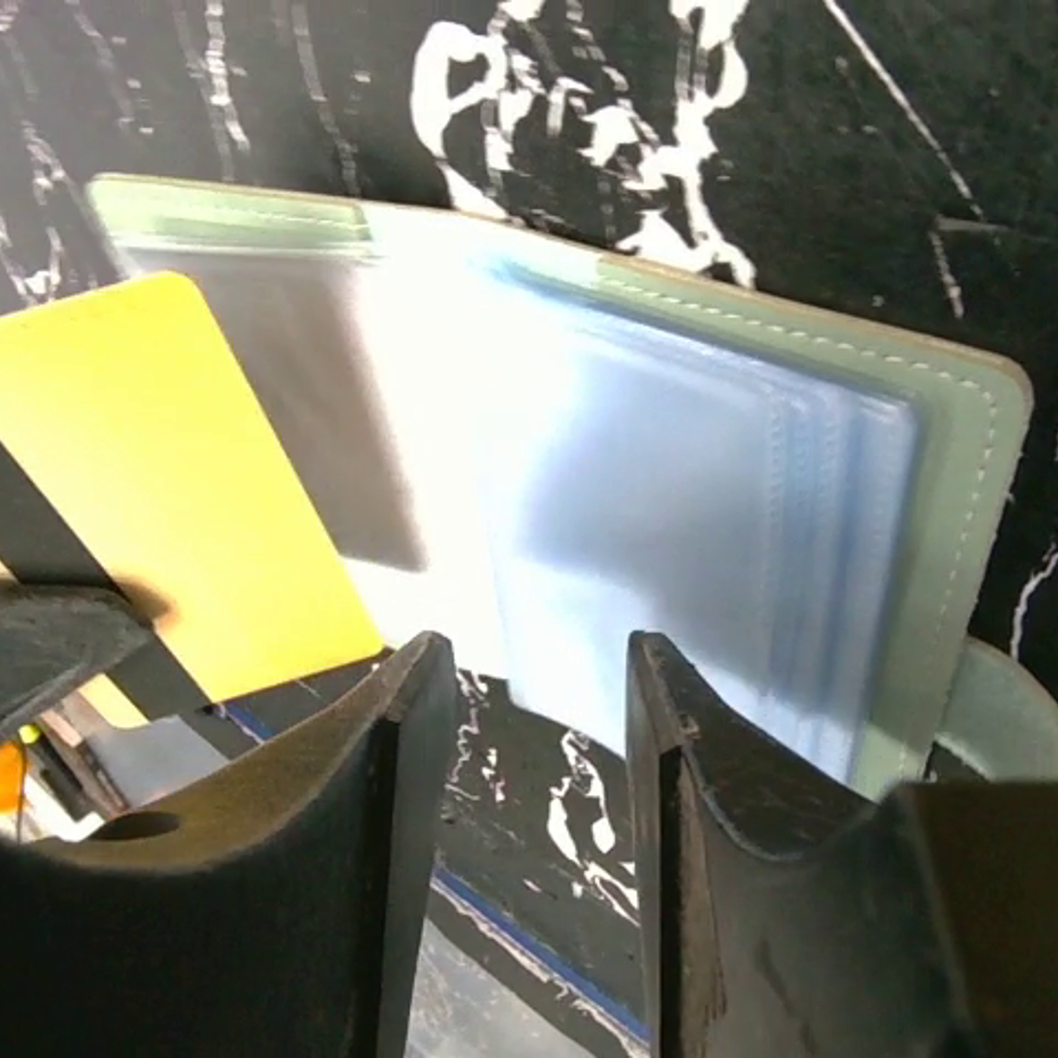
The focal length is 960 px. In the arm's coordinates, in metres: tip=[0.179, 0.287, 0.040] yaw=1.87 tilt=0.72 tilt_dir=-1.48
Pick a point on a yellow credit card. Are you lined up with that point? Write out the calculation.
Yellow credit card: at (65, 435)
Spot straight below the gripper: (615, 580)
Offset right in the picture ~ -0.059 m
Offset up in the picture ~ 0.033 m
Picture right, in the arm's axes = (cos(yaw), sin(yaw)) = (cos(1.87), sin(1.87)) = (-0.295, 0.956)
Picture up, in the arm's axes = (-sin(yaw), cos(yaw)) = (-0.956, -0.295)
Move = offset right * picture right + offset up * picture up = -0.059 * (-0.295, 0.956) + 0.033 * (-0.956, -0.295) = (-0.014, -0.066) m
New position = tip + move = (0.179, 0.287) + (-0.014, -0.066) = (0.165, 0.221) m
Length of the move = sqrt((-0.014)**2 + (-0.066)**2) = 0.067 m
Lined up (within 0.02 m)? 0.067 >= 0.02, so no
